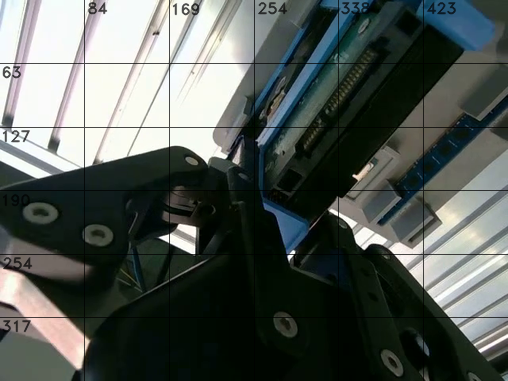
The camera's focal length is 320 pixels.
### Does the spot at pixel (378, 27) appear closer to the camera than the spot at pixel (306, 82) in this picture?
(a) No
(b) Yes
(b) Yes

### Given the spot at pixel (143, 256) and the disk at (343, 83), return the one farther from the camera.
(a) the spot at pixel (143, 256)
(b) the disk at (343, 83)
(a) the spot at pixel (143, 256)

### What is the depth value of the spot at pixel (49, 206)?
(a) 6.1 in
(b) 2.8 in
(b) 2.8 in

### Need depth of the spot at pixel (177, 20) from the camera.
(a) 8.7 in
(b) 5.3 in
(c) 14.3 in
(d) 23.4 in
(a) 8.7 in

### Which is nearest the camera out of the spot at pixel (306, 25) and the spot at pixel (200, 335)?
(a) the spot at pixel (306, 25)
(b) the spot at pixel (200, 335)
(b) the spot at pixel (200, 335)

